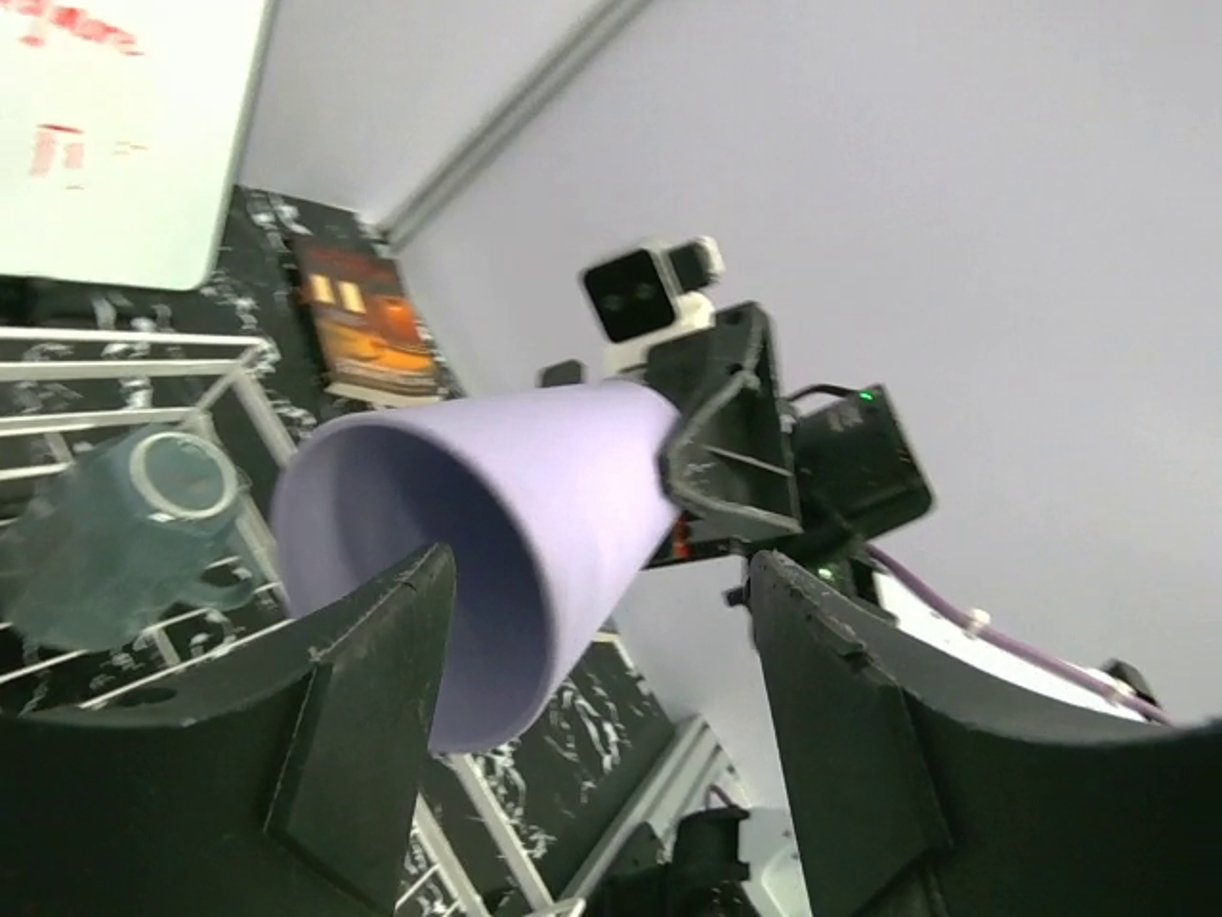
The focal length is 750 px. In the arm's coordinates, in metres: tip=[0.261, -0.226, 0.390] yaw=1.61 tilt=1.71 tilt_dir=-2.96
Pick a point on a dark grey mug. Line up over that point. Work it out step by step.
Dark grey mug: at (121, 535)
Going straight down, the gripper lands at: (547, 598)
Gap right in the image ≈ -0.055 m
Gap up in the image ≈ 0.133 m
Image right, in the arm's axes = (cos(yaw), sin(yaw)) = (cos(1.61), sin(1.61)) = (-0.039, 0.999)
Image up, in the arm's axes = (-sin(yaw), cos(yaw)) = (-0.999, -0.039)
Move = gap right × image right + gap up × image up = -0.055 × (-0.039, 0.999) + 0.133 × (-0.999, -0.039) = (-0.131, -0.060) m
Goal = tip + move = (0.261, -0.226) + (-0.131, -0.060) = (0.130, -0.286) m
Length of the move = √((-0.131)² + (-0.060)²) = 0.144 m
Already lined up (within 0.02 m)? 0.144 ≥ 0.02, so no
